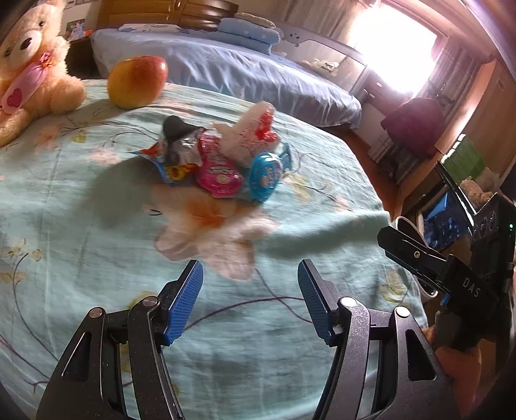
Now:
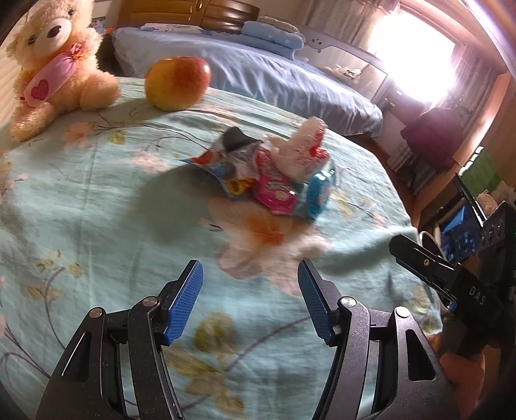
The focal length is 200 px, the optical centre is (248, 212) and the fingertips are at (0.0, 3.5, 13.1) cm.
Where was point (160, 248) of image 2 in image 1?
[105, 232]
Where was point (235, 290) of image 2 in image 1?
[169, 271]
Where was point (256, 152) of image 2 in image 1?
[199, 138]
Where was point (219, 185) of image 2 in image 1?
[159, 172]
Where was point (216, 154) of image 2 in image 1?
[161, 144]
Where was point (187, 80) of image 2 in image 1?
[143, 78]
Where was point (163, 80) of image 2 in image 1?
[122, 80]
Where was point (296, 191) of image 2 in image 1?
[240, 175]
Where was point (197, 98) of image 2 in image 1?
[155, 95]
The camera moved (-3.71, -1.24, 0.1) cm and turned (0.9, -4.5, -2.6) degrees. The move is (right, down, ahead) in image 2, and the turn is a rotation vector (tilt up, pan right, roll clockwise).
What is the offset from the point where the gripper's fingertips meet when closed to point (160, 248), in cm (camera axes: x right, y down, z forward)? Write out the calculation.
Match in image 1: (105, 232)
Lens distortion: too large to triangulate
Depth ≈ 12.7 cm
Right of the camera ≈ -6.0 cm
Down from the camera ≈ 2.5 cm
Offset = (right, down, depth) − fingertips = (-6.0, 2.5, 12.7) − (0.0, 3.5, 13.1) = (-6.0, -1.0, -0.4) cm
Is that point where the fingertips would close? no
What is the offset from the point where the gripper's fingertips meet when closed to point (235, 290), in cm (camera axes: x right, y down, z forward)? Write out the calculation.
Match in image 1: (169, 271)
Lens distortion: too large to triangulate
Depth ≈ 12.6 cm
Right of the camera ≈ -0.8 cm
Down from the camera ≈ 5.2 cm
Offset = (right, down, depth) − fingertips = (-0.8, 5.2, 12.6) − (0.0, 3.5, 13.1) = (-0.8, 1.7, -0.5) cm
Is that point where the fingertips would close? maybe
